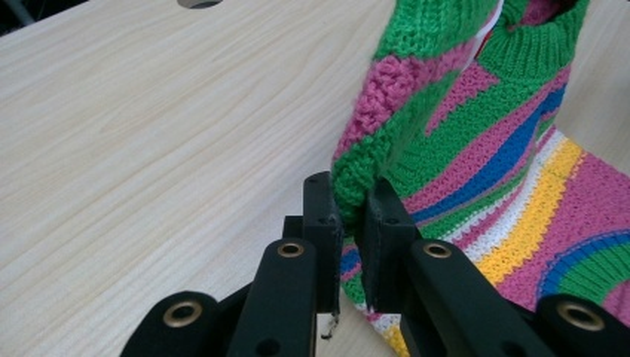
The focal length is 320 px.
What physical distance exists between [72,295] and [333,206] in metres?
0.157

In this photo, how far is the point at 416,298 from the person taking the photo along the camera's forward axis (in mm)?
69

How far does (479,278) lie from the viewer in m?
0.061

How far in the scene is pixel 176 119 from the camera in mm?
228

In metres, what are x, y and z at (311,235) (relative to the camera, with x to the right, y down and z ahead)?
(-0.001, 0.014, 0.078)

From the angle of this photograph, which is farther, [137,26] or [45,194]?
[137,26]

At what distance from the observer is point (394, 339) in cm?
13.1

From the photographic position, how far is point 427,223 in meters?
0.161

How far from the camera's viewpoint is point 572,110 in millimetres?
221

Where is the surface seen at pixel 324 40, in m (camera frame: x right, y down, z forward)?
(0.008, -0.118, 0.275)

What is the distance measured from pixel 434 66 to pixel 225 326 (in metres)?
0.084

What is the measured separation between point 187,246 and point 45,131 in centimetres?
14.8

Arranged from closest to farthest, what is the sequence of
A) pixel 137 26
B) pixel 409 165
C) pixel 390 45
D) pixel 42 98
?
pixel 390 45 < pixel 409 165 < pixel 42 98 < pixel 137 26

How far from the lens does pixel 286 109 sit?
0.230 metres

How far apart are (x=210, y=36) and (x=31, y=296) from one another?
0.746ft

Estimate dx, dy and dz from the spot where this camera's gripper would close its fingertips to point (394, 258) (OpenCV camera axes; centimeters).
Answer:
(0.9, 1.1, -3.8)

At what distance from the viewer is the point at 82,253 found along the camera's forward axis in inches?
6.83

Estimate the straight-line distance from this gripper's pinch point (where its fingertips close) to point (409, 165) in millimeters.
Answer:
57

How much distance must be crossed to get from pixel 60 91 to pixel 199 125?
0.124 metres

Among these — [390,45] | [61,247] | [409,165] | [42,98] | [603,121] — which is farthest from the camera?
[42,98]

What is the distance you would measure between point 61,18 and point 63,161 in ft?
0.618

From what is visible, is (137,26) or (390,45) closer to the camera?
(390,45)

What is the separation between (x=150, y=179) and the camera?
0.199 metres

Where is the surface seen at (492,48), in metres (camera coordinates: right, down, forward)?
(0.096, -0.071, 0.174)

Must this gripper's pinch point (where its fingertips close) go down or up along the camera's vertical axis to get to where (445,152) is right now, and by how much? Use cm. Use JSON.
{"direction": "up", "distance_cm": 2.1}

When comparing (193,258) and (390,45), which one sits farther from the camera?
(193,258)

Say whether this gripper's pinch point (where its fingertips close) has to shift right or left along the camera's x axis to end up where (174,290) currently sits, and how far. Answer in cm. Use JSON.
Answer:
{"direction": "left", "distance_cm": 8.0}
